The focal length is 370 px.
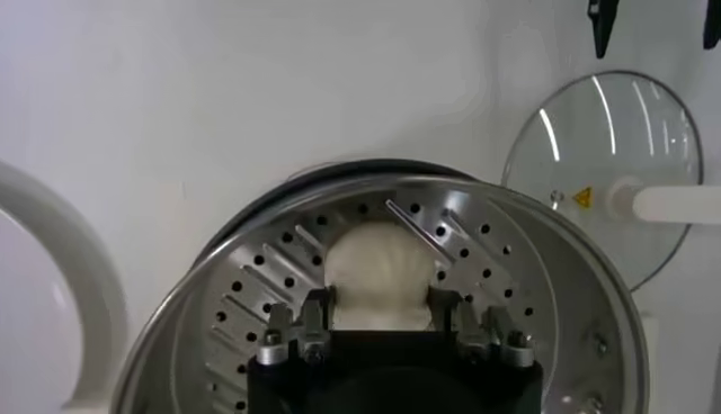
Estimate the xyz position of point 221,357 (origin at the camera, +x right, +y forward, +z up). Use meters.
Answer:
(-0.096, 0.247, -0.100)

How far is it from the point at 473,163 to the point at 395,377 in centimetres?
32.2

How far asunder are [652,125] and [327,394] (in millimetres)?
524

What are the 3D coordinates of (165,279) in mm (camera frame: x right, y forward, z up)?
(-201, 369, -71)

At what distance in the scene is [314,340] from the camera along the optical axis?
0.492 ft

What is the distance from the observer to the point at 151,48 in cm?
33.0

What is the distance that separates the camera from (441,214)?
0.832ft

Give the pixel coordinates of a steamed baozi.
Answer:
(377, 273)

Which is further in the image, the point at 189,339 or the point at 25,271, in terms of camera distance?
the point at 25,271

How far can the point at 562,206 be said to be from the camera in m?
0.429

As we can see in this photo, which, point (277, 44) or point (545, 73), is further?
point (545, 73)

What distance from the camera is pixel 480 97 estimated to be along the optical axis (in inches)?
15.85

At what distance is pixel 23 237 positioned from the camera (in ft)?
1.065

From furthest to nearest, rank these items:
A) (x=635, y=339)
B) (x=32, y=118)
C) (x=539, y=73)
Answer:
(x=539, y=73) → (x=32, y=118) → (x=635, y=339)

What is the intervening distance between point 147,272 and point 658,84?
0.621 m

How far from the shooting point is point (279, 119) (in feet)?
1.194

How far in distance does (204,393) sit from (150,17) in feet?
1.037

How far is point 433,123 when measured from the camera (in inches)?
15.49
